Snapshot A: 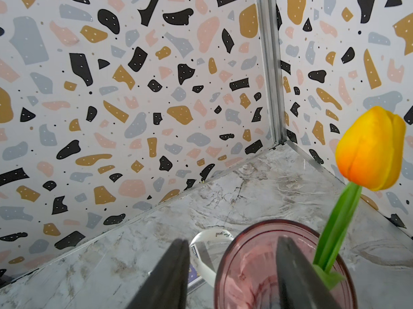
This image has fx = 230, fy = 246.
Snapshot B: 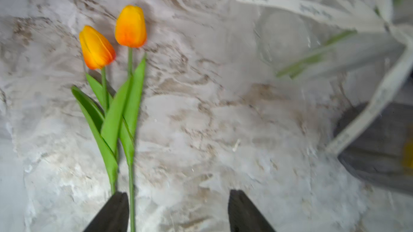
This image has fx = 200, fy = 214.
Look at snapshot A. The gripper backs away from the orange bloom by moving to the left.
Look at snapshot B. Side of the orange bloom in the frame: left.
